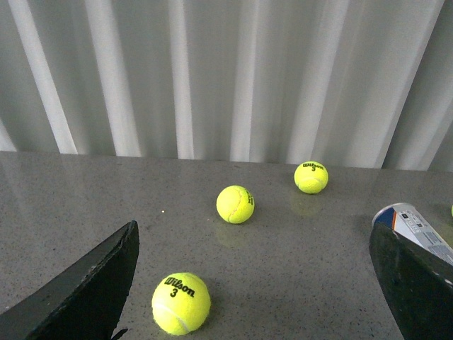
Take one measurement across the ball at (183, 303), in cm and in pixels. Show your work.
Real span ~ 6.6 cm
Edge pixels: (151, 303), (210, 303)
Span in pixels = 210 - 151 = 59 px
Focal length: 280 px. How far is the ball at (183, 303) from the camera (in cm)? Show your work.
Distance from the camera = focal length * real span / span in pixels = 280 * 6.6 / 59 = 31.3 cm
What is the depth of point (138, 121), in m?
0.657
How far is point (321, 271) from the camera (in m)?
0.427
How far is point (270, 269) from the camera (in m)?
0.425
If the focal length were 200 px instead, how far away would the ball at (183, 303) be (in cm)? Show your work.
Distance from the camera = focal length * real span / span in pixels = 200 * 6.6 / 59 = 22.4 cm
